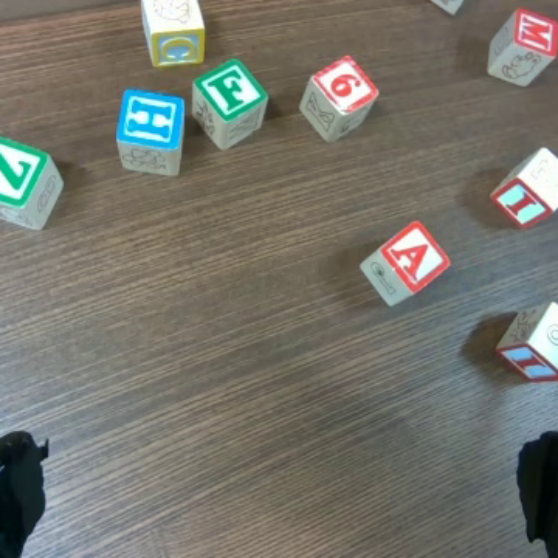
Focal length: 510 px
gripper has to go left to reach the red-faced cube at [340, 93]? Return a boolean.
false

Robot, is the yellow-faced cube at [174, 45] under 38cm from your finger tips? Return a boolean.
true

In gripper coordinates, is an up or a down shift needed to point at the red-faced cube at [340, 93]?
up

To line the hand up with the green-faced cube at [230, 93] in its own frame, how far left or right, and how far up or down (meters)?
0.031m to the left, 0.044m up

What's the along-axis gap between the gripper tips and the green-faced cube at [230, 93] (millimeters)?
roughly 203mm

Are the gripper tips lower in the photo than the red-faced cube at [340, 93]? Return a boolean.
true

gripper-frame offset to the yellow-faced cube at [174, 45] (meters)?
0.064m to the left, 0.067m up, 0.233m forward

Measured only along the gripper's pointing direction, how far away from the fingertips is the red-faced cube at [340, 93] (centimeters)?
roughly 21.8cm

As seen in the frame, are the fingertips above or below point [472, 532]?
above

